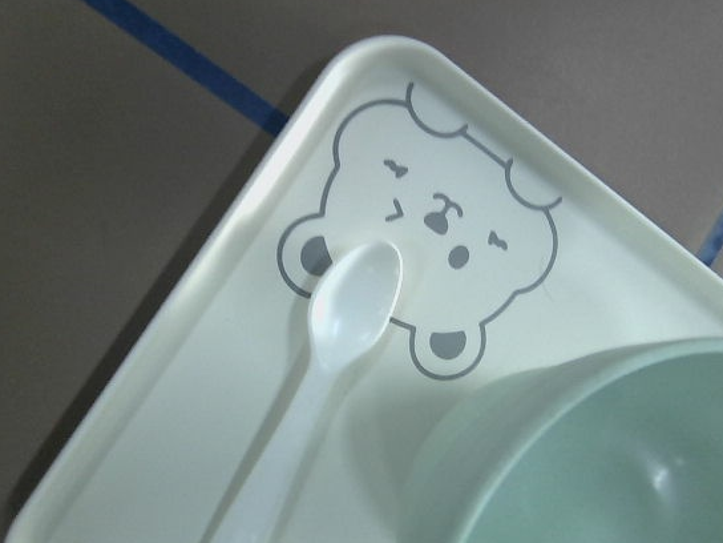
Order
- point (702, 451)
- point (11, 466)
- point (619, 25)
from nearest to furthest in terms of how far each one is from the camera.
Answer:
1. point (702, 451)
2. point (11, 466)
3. point (619, 25)

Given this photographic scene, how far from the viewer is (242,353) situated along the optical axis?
243 mm

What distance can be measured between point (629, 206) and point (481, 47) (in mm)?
96

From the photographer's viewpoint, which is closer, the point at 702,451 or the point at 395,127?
the point at 702,451

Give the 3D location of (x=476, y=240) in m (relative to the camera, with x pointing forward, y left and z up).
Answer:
(0.266, -0.049, 0.013)

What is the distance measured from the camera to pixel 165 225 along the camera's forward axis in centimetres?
23.5

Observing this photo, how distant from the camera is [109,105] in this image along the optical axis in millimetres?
228

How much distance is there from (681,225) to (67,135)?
0.883 feet

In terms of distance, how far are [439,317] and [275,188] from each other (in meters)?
0.087

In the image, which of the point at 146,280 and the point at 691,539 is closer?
the point at 691,539

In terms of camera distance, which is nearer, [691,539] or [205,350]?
[691,539]

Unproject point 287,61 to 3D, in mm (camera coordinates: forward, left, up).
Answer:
(244, 29, 83)

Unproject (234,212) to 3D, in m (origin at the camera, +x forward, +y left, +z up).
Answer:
(0.232, 0.048, 0.022)

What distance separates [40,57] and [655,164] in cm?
26.2

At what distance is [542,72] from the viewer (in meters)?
0.271

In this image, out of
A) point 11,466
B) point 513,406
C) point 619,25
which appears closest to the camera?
point 513,406

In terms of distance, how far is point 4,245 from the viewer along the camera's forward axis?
222 mm

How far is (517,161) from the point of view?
268 mm

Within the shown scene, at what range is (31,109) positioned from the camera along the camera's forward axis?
222 millimetres

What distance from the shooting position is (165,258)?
0.236 m

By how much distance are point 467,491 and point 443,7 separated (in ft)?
0.645

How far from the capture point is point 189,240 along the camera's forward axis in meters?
0.238

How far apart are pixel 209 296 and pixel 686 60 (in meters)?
0.241
